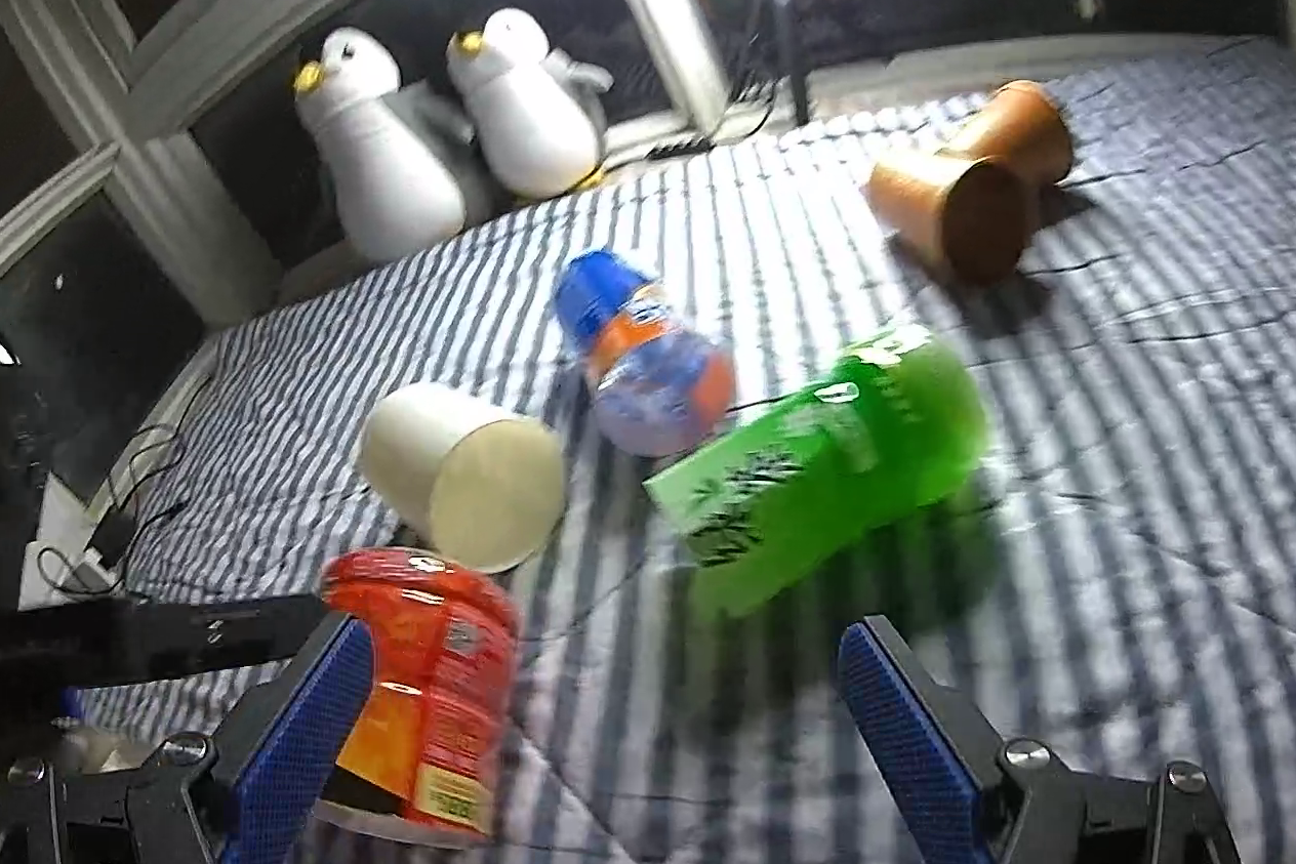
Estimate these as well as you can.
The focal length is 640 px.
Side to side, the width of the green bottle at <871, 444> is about 5.6 centimeters.
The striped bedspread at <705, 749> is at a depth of 20.5 centimeters.
